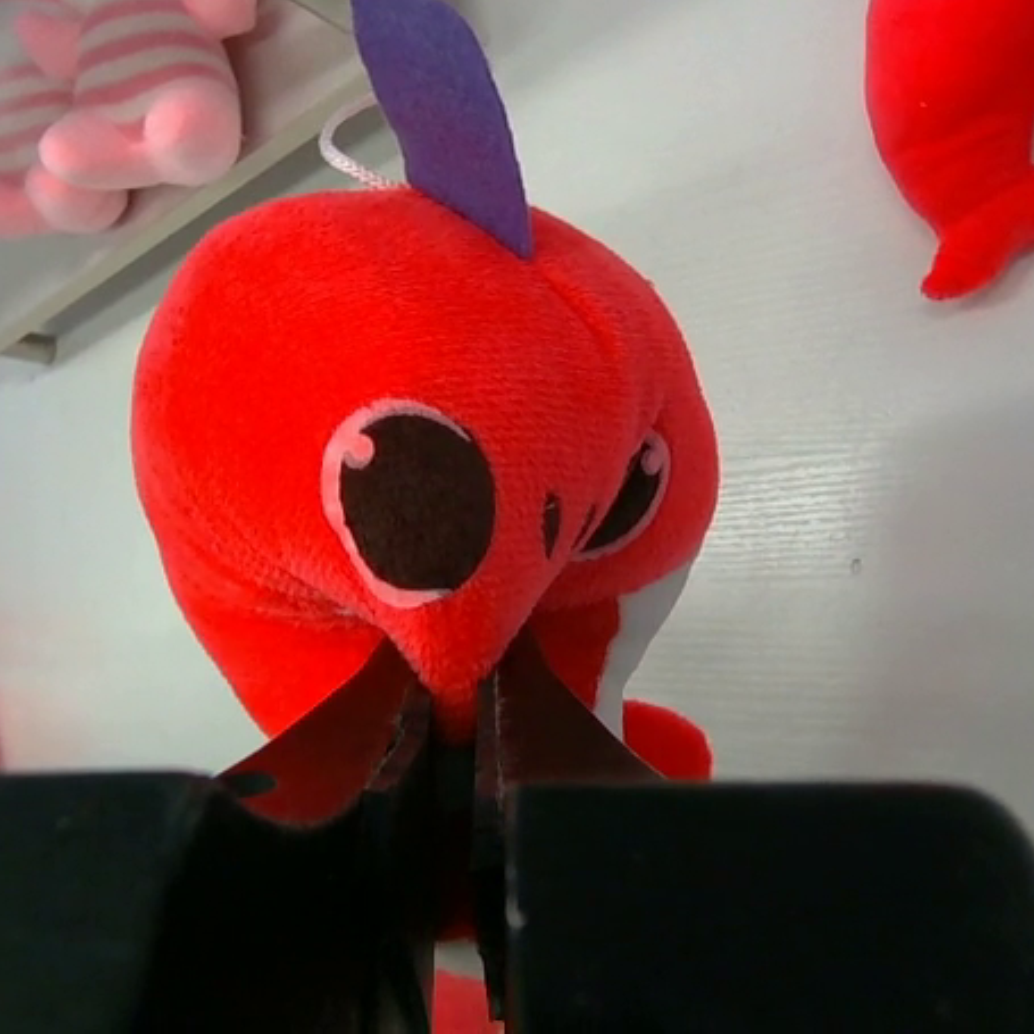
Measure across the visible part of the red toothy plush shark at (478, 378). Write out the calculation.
Physical size ≈ 8.1 cm
Opposite edges: (138, 370), (699, 384)
Size in pixels = √((699 − 138)² + (384 − 370)²) = 561 px
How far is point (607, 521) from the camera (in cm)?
13.1
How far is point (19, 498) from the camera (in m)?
0.748
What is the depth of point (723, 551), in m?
0.349
